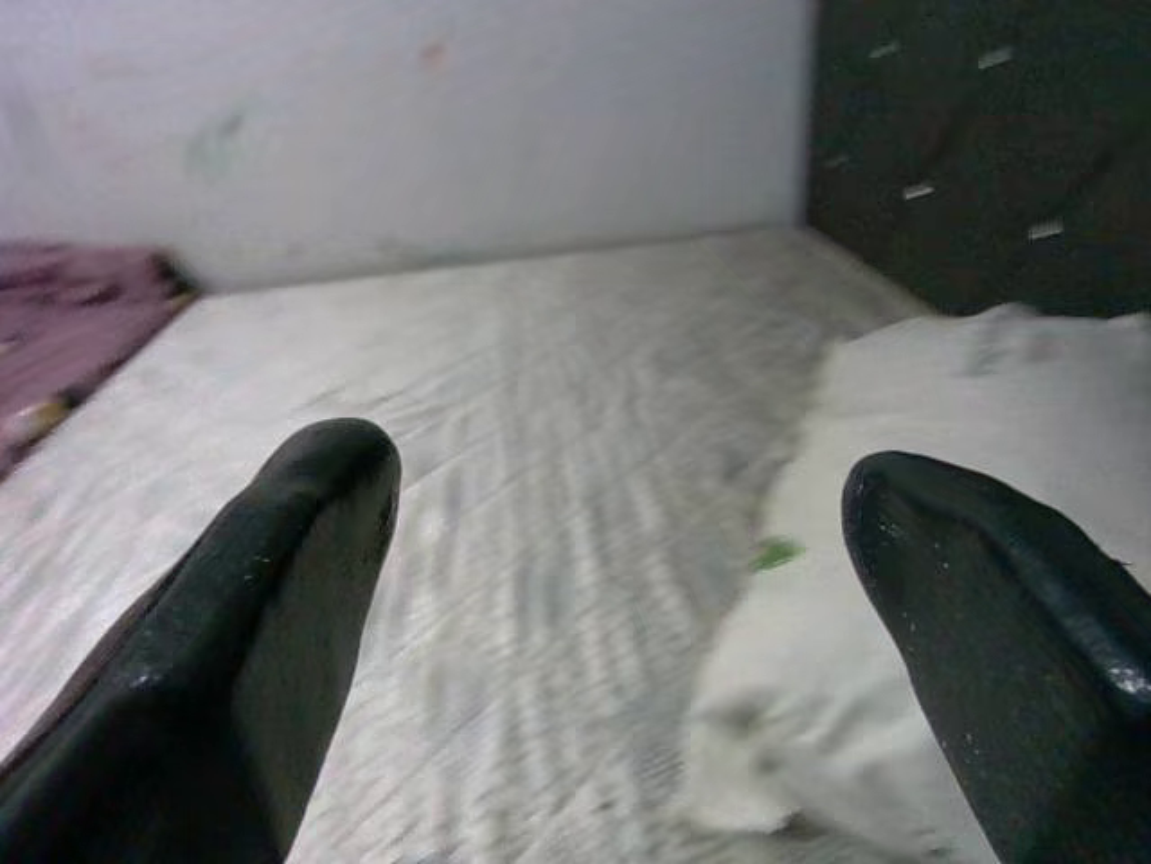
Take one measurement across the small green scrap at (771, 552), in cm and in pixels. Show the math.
Physical size ~ 3.4 cm
Edges: (753, 562), (795, 541)
Size in the image = sqrt((795 - 753)**2 + (562 - 541)**2) = 47 px
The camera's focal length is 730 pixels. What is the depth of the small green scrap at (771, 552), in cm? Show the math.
Depth = focal length * physical size / size in the image = 730 * 3.4 / 47 = 52.8 cm
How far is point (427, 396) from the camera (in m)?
0.986
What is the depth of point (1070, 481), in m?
0.467
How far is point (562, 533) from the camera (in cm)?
72.4
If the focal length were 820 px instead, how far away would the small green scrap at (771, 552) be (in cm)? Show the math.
Depth = focal length * physical size / size in the image = 820 * 3.4 / 47 = 59.3 cm
